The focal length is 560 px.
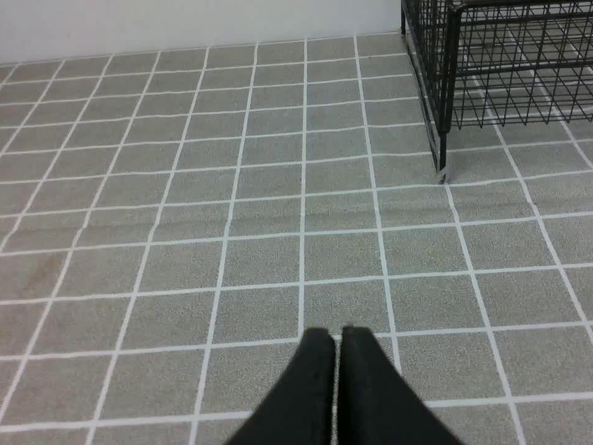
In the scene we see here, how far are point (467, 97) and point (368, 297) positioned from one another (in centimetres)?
24.9

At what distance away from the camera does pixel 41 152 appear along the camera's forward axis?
52.4 centimetres

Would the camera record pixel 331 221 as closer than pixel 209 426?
No

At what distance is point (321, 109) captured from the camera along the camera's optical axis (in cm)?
53.1

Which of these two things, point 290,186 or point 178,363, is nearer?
point 178,363

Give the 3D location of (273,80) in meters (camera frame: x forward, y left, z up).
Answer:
(0.584, 0.023, 0.147)

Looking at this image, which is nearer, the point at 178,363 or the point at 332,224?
the point at 178,363

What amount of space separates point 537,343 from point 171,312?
0.725ft

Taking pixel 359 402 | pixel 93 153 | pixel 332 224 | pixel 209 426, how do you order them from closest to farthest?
1. pixel 359 402
2. pixel 209 426
3. pixel 332 224
4. pixel 93 153

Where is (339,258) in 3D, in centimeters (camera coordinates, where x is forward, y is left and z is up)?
(37.7, -2.9, -2.4)

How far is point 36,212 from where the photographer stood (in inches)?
17.95

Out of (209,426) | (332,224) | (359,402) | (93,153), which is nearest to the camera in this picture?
(359,402)

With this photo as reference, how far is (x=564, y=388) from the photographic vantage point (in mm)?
288

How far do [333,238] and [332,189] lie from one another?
2.25 inches

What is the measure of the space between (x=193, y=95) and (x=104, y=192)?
16.0 centimetres

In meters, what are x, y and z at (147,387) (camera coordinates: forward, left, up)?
(0.317, 0.083, -0.093)

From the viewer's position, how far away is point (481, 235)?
0.377m

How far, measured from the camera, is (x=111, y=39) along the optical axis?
66.2cm

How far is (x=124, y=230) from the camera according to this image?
1.396 feet

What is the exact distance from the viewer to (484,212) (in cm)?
39.4

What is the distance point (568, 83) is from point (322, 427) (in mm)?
515

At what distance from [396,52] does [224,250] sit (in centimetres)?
32.9

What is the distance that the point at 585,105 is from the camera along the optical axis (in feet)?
1.558
